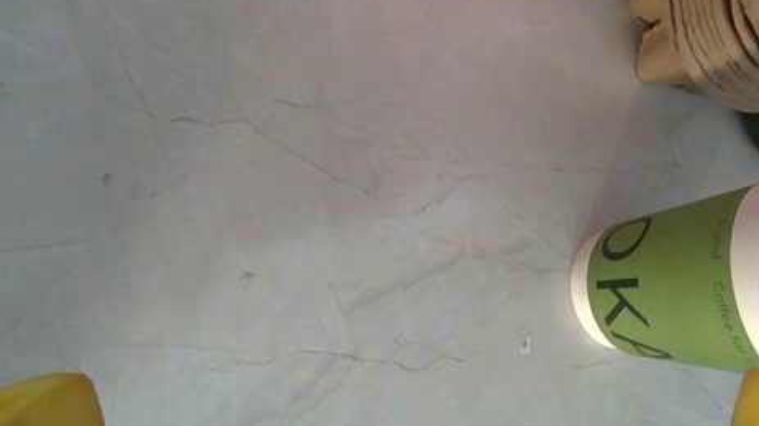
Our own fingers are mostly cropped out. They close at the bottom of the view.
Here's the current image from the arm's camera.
**Question:** Project the fingertip-to-cup near (679, 282) vector onto the approach axis: how long is it?
[1] 545 millimetres [2] 145 millimetres [3] 281 millimetres [4] 1056 millimetres
**Answer:** 2

**Question:** side-to-side offset of the cup near (679, 282) from fingertips
[1] right by 109 millimetres [2] left by 109 millimetres
**Answer:** 1

